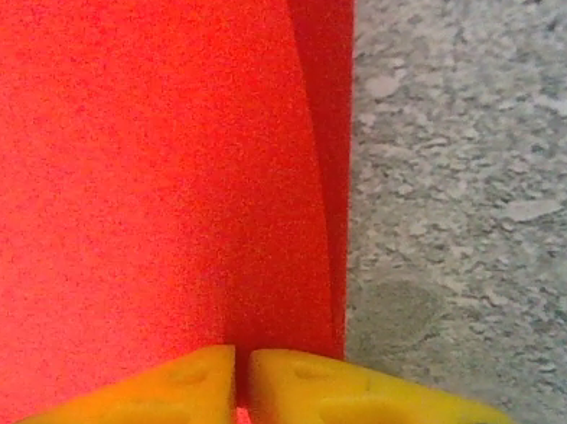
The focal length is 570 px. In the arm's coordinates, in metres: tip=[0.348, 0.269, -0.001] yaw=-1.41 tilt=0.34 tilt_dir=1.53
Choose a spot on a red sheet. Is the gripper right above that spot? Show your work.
Red sheet: pixel (82, 97)
Where the gripper would land: (262, 368)
Gap right in the picture ≈ -0.024 m
Gap up in the picture ≈ 0.045 m
Picture right, in the arm's axes = (cos(yaw), sin(yaw)) = (cos(-1.41), sin(-1.41)) = (0.160, -0.987)
Picture up, in the arm's axes = (-sin(yaw), cos(yaw)) = (0.987, 0.160)
Move = gap right × picture right + gap up × picture up = -0.024 × (0.160, -0.987) + 0.045 × (0.987, 0.160) = (0.041, 0.031) m
New position = tip + move = (0.348, 0.269) + (0.041, 0.031) = (0.389, 0.300) m
Distance to move = √(0.041² + 0.031²) = 0.051 m
Lined up (within 0.02 m)? 0.051 ≥ 0.02, so no
